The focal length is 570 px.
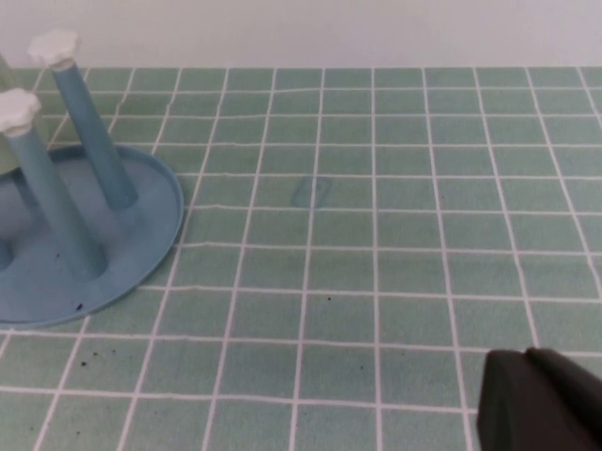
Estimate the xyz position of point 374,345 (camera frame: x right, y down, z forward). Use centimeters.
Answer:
(5.1, 7.1, 35.8)

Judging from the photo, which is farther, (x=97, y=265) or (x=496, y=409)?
(x=97, y=265)

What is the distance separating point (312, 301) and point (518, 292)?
0.14 meters

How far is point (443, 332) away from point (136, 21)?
0.41m

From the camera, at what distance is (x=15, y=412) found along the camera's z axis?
1.107 feet

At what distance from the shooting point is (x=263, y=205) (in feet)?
1.47

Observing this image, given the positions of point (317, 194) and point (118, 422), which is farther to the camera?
point (317, 194)

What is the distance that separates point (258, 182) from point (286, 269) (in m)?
0.10

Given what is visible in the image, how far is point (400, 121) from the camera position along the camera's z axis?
51.1cm

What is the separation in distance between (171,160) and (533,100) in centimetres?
33.0

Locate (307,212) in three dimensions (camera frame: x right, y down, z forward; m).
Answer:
(0.011, -0.016, 0.440)

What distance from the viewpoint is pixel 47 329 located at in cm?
37.8

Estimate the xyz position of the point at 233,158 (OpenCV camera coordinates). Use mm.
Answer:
(-52, -65, 489)

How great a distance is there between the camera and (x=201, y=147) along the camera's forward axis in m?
0.50

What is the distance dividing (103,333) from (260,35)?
329 millimetres

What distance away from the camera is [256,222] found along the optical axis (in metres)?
0.44

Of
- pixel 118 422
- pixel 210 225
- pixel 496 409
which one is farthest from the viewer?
pixel 210 225

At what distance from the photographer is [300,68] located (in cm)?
57.6

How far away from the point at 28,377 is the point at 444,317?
264mm

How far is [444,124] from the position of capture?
505mm

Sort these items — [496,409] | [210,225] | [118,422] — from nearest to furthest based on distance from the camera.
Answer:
1. [496,409]
2. [118,422]
3. [210,225]

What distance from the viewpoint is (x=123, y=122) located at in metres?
0.53
